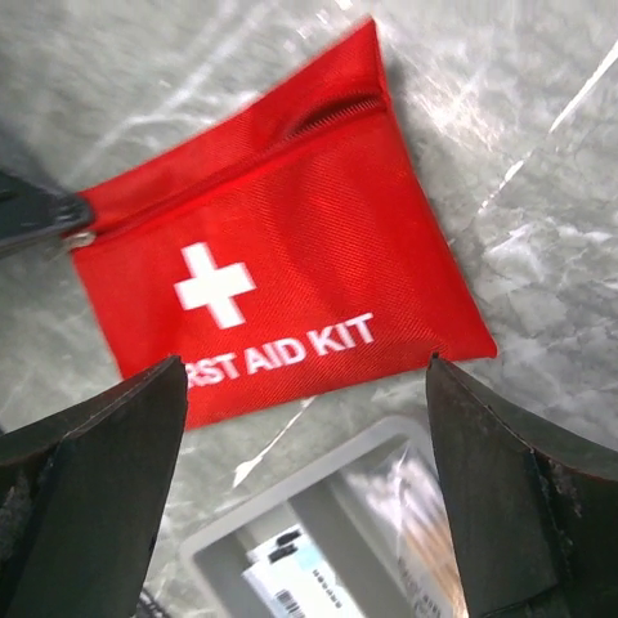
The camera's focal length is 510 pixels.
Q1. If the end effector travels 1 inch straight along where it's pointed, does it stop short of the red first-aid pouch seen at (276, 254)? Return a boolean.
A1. true

